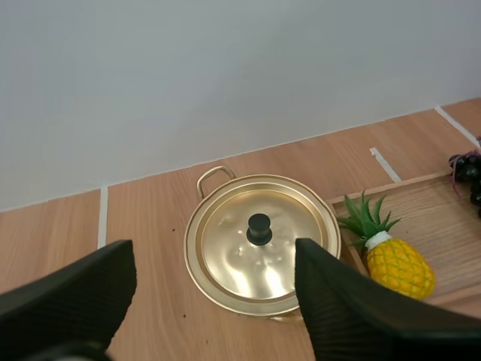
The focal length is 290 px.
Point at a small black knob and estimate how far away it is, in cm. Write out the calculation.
Position in the image: (259, 233)
Edge pixels: (259, 213), (259, 245)
Size in the image = 245 − 213 = 32 px
Real size ≈ 3.3 cm
Distance from the camera = focal length × real size ÷ size in the image = 290 × 3.3 ÷ 32 = 29.9 cm
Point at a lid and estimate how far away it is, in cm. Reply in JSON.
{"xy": [244, 229], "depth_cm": 31.8}
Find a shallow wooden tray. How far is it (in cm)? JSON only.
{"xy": [440, 223], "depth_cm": 38.8}
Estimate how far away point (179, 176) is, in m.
0.47
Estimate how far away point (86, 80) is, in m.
0.36
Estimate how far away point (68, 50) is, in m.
0.33
